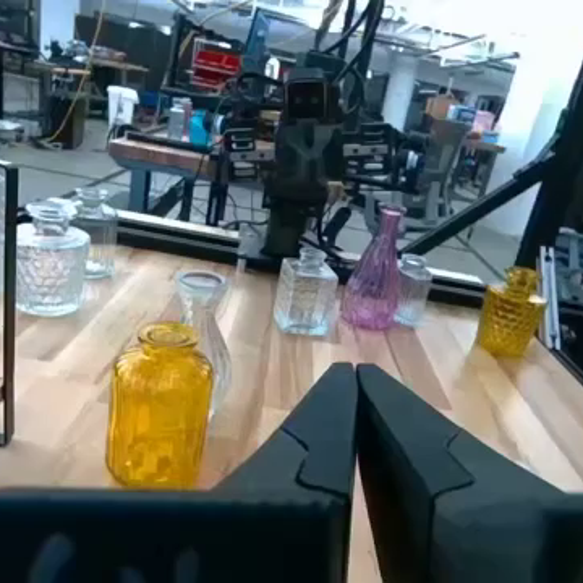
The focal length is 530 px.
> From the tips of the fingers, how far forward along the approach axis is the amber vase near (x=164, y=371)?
17.2 cm or so.
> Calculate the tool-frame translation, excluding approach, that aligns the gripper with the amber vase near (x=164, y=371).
The gripper should go 9.6 cm left and 8.8 cm down.
